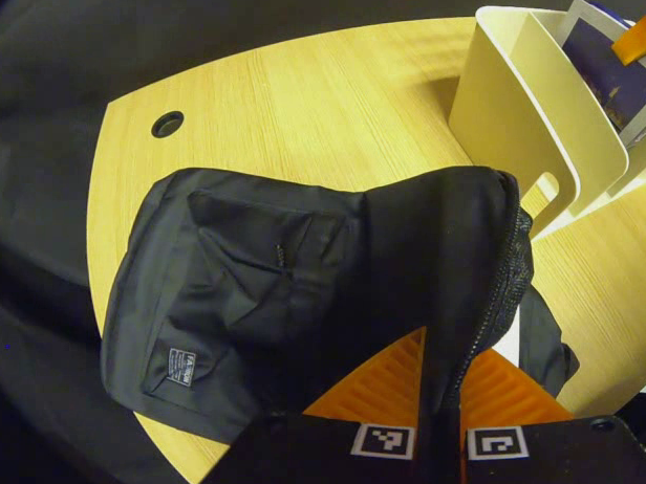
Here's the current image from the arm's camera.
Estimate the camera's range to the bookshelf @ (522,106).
0.224 meters
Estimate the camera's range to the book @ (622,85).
0.182 meters
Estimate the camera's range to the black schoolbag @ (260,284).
0.304 meters
